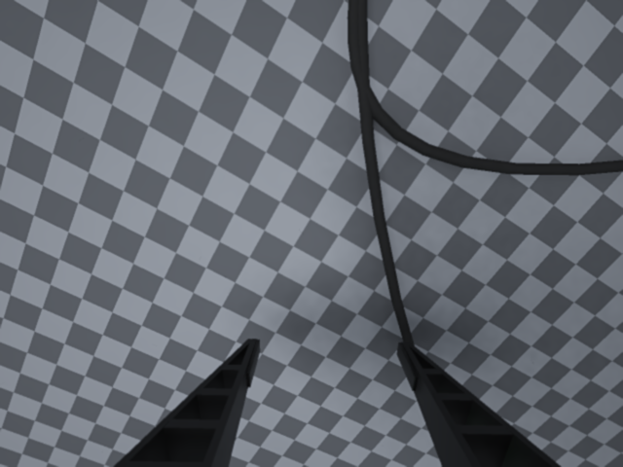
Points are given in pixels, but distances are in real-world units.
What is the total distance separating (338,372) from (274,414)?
0.058 m

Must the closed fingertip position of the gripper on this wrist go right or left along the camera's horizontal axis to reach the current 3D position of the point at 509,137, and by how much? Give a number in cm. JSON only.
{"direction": "right", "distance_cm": 9.5}

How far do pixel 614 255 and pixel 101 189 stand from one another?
296 mm

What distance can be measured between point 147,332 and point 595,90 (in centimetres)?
28.3

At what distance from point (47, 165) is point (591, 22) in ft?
0.908

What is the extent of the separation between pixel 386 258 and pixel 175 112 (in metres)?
0.134

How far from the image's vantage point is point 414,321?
6.21 inches

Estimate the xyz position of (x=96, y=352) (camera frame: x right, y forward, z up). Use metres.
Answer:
(-0.141, 0.161, -0.078)

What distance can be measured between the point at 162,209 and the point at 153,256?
2.9 cm

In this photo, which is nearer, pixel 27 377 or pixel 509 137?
pixel 509 137

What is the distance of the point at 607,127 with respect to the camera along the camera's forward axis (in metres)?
0.127

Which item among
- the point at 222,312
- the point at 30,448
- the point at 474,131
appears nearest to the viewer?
the point at 474,131

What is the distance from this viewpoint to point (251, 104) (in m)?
0.123

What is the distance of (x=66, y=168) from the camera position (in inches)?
5.12

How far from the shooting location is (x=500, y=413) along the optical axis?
18.0cm

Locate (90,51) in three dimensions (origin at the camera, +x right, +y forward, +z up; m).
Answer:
(-0.104, 0.116, 0.086)

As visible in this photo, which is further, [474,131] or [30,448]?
[30,448]

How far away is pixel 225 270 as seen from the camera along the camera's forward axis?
14.7cm

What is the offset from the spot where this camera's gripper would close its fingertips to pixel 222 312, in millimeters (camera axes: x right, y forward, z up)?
(-64, 35, 5)

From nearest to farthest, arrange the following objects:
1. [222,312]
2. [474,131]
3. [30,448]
[474,131]
[222,312]
[30,448]

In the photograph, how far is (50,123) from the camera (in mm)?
124

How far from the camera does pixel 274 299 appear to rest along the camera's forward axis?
15.2 centimetres

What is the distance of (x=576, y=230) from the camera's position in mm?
142

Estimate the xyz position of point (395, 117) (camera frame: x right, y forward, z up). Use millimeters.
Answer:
(43, 125, 59)

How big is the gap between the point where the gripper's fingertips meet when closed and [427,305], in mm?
74

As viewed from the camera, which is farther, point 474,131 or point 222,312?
point 222,312

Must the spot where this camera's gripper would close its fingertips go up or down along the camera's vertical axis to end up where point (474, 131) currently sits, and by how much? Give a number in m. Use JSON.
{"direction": "up", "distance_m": 0.107}
